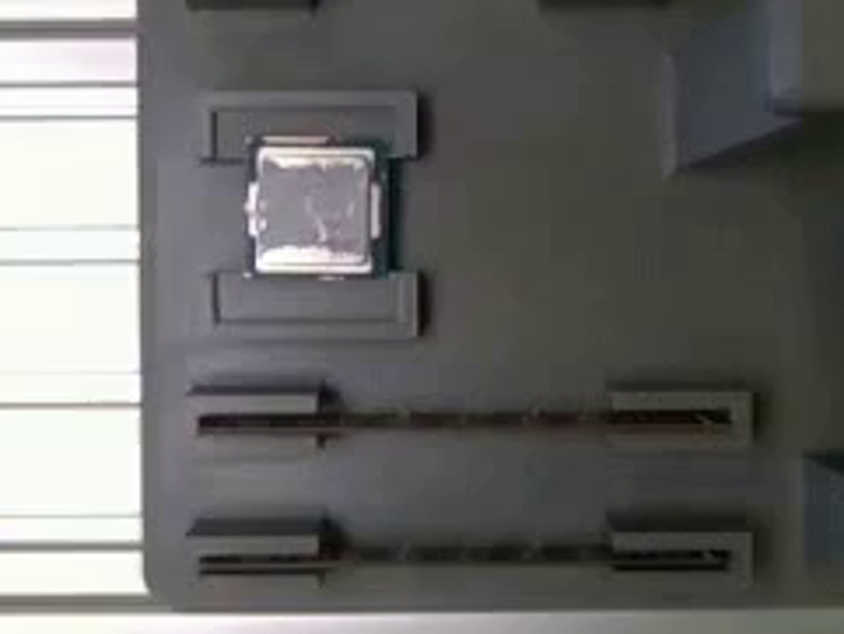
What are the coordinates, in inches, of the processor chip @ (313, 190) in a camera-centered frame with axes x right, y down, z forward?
(-1.0, -1.1, 14.1)

